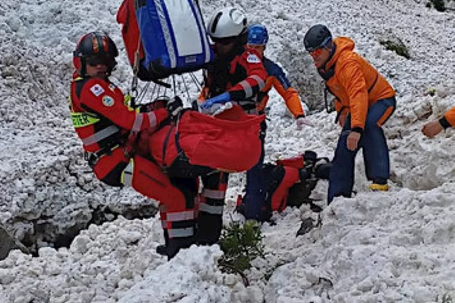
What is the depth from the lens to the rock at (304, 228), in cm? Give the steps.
Edge pixels: (295, 235), (315, 225)
Actual size parallel to the image plane ≈ 18.8 cm
Apparent size = sqrt((315 - 295)^2 + (235 - 225)^2) = 22 px
Focal length ≈ 700 px
Depth = focal length * actual size / apparent size = 700 * 18.8 / 22 = 598.2 cm
